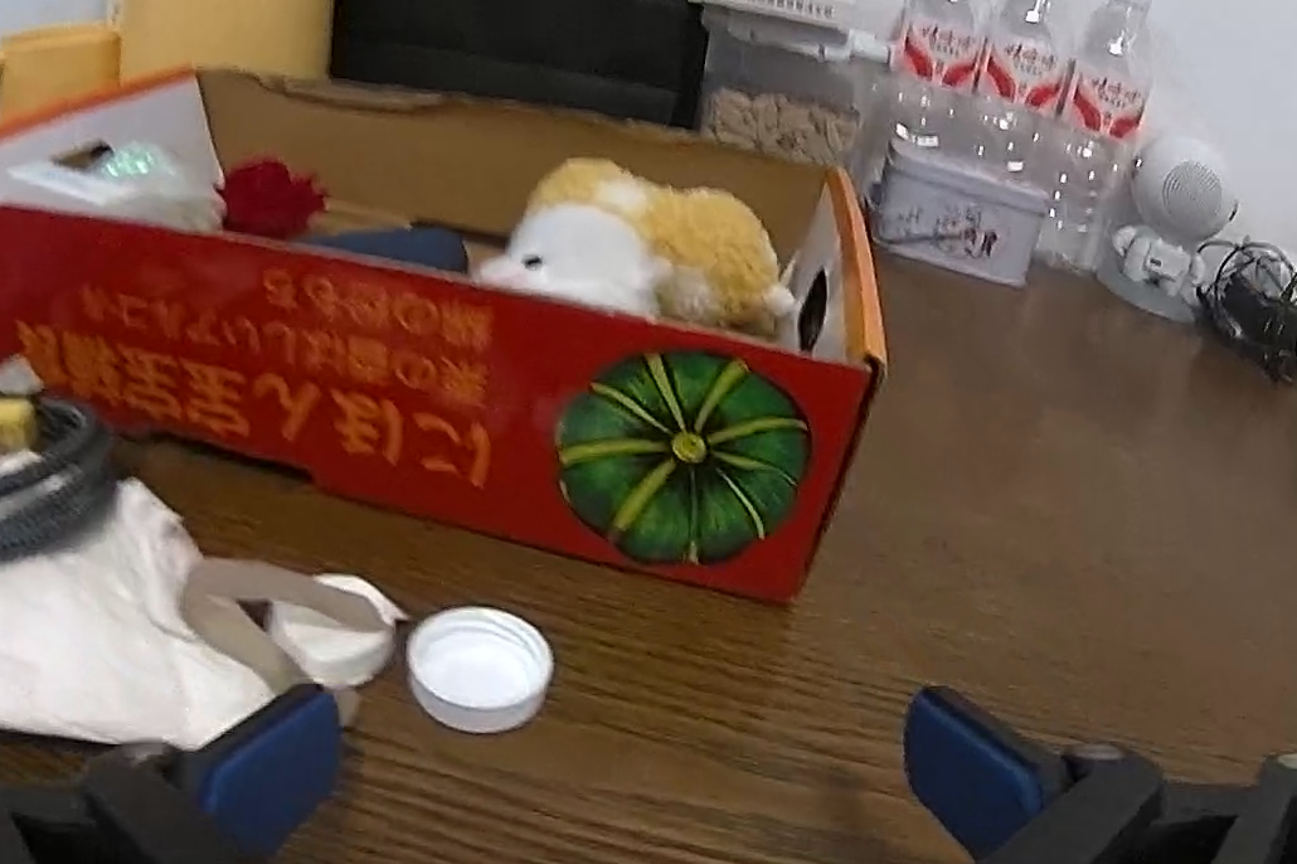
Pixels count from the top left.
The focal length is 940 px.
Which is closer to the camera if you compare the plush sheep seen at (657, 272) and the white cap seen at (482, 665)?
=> the white cap
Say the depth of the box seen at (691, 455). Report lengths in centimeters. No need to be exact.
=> 22 centimeters
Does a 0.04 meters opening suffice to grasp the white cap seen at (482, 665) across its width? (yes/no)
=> yes
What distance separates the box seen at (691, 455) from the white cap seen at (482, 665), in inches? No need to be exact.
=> 3 inches
